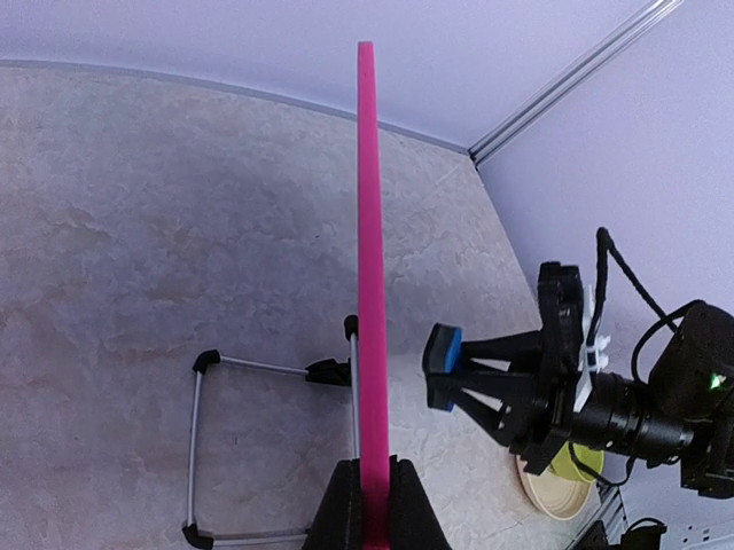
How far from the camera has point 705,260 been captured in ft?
1.613

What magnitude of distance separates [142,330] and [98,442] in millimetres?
97

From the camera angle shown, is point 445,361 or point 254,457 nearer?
point 445,361

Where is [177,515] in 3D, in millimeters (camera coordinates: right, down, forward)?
(-139, 174, 237)

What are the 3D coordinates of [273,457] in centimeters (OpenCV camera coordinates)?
(-7.7, 14.9, 30.3)

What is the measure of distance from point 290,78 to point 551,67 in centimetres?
46.9

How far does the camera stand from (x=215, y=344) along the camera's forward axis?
1.043 feet

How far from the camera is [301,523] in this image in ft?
0.942

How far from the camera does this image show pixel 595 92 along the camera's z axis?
0.624 m

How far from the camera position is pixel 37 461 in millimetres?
192

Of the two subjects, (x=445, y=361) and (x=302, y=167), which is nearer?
(x=445, y=361)

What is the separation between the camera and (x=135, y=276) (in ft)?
0.983

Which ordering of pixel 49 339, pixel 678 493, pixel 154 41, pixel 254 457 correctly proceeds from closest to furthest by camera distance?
pixel 49 339
pixel 254 457
pixel 154 41
pixel 678 493

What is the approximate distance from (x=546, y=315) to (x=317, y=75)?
1.579 ft

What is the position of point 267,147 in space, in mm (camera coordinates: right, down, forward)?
(-119, -153, 455)

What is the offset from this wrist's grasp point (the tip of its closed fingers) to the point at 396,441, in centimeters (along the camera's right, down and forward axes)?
(2.7, 11.4, 28.5)

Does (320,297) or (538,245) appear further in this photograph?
(538,245)

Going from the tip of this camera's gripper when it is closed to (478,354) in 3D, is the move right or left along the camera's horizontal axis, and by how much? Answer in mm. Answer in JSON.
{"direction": "right", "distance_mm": 79}

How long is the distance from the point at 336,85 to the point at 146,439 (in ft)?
1.722

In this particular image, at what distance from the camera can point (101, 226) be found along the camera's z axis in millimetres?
296

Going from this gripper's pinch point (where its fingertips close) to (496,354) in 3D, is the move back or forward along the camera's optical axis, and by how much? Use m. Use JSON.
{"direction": "forward", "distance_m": 0.184}

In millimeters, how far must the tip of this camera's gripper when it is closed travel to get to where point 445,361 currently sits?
180

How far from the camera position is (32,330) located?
0.227 m

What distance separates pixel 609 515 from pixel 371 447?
74.1 centimetres

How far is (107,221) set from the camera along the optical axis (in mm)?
301

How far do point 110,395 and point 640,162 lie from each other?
0.790m

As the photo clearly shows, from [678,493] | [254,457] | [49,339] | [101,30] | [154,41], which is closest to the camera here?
[49,339]
